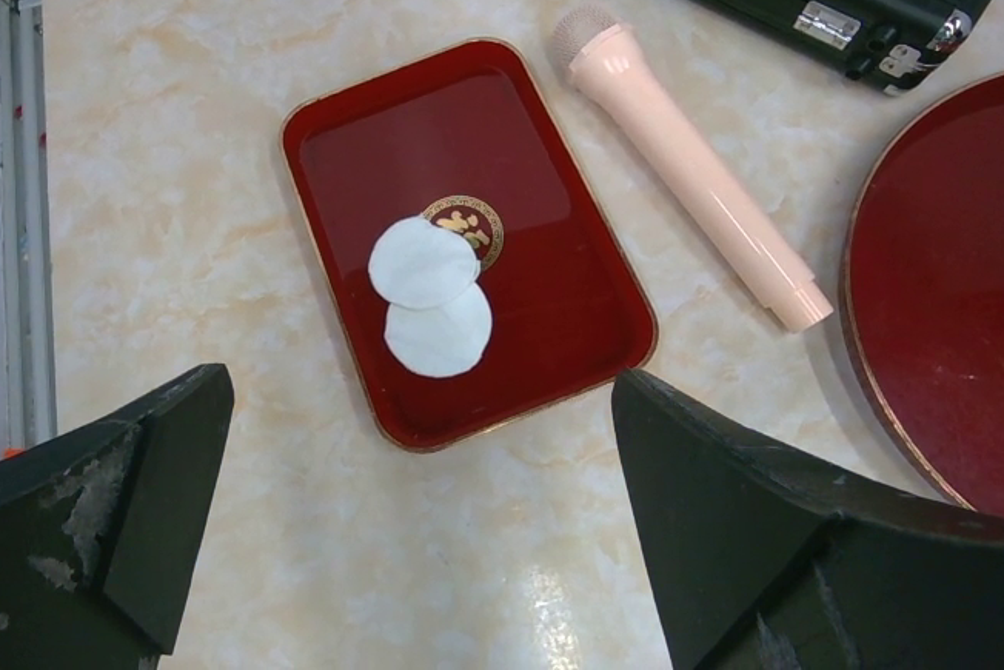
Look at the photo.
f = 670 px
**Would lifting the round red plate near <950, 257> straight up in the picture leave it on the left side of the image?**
no

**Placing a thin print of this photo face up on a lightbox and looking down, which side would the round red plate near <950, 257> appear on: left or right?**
right

